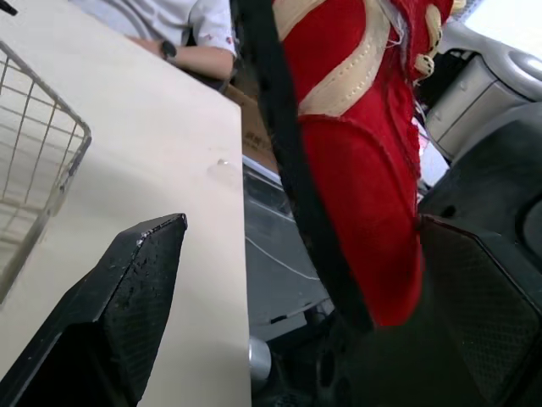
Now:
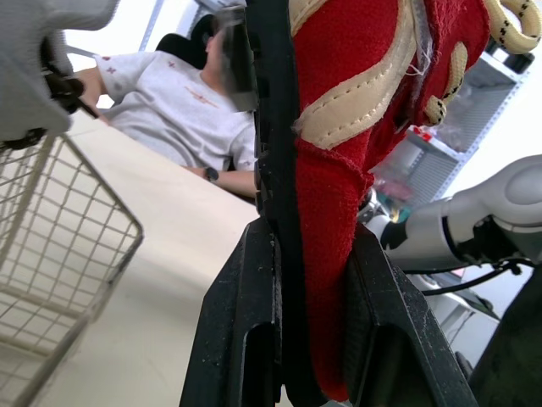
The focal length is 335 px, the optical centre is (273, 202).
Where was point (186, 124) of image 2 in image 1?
out of view
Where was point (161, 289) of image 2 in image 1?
[118, 182]
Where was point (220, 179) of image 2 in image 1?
[178, 56]
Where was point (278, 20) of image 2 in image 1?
moved
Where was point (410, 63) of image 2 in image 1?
moved
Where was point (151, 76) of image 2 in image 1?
out of view
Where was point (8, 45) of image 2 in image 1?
out of view
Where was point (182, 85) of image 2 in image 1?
out of view
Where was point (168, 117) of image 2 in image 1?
out of view
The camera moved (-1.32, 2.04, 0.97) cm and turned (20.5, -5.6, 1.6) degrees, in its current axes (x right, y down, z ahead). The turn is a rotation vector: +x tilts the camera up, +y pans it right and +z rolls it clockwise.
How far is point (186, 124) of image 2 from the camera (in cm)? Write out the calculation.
In image 1: out of view, so can't triangulate
Estimated depth ~ 102.4 cm
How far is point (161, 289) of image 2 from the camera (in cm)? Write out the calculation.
In image 1: (118, 182)
Lens distortion: small
With the camera's turn undone = (118, 182) rotated by (-20.5, 5.6, -1.6) degrees = (152, 307)
Parallax in y = 307 - 289 = 18 px
Pixels from centre = 307 - 202 = 105 px
Depth = (focal length * move down - pixels from centre * move ahead) / parallax = (335 * 2.04 - 105 * 0.97) / 18 = (683.4 - 101.85) / 18 = 581.55 / 18 = 32.3 cm
